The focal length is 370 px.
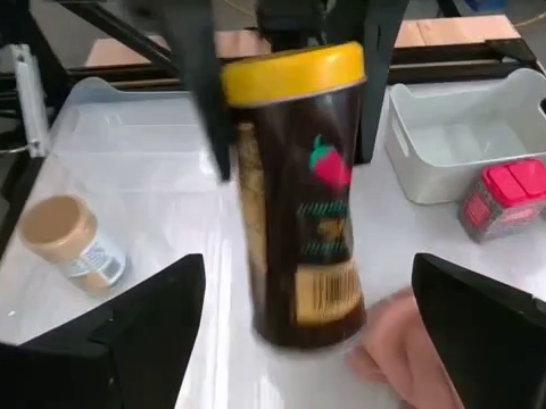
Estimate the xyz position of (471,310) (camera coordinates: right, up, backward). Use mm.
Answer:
(43, -23, -78)

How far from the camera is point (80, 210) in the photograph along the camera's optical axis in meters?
0.33

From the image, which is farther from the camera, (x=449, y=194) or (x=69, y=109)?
(x=69, y=109)

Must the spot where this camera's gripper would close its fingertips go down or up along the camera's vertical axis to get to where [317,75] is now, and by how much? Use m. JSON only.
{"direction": "up", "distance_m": 0.056}

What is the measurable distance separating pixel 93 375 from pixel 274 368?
32.9cm

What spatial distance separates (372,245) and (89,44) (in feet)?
2.05

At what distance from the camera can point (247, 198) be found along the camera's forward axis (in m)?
0.13

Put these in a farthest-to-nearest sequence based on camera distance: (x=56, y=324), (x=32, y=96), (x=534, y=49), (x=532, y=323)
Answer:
(x=534, y=49), (x=32, y=96), (x=56, y=324), (x=532, y=323)

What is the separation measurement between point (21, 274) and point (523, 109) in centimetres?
65.6

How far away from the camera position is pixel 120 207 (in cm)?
47.4

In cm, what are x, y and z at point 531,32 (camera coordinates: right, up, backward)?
(156.0, 103.9, -217.7)

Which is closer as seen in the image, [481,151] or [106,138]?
[481,151]

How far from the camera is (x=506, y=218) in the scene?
14.75 inches

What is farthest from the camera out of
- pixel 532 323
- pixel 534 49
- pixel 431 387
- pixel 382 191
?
pixel 534 49

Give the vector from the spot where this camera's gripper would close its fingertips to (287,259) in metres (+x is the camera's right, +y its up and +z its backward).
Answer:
(-0.007, 0.000, -0.018)

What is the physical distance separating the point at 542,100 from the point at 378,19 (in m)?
0.44

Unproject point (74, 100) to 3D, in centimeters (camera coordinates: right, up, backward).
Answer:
(-27.0, 14.2, -50.4)

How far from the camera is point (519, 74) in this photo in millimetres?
461

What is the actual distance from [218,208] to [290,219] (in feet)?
1.15

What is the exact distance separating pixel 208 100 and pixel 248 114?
0.74 inches

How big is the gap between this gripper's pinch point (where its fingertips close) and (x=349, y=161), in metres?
0.04

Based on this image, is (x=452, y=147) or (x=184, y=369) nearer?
(x=184, y=369)

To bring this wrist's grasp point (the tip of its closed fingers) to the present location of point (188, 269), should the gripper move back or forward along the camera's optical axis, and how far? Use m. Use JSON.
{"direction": "back", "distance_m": 0.017}

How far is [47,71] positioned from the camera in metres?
0.54

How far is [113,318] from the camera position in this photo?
66mm

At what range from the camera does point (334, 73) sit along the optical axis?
10.6cm

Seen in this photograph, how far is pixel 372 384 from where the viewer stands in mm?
339
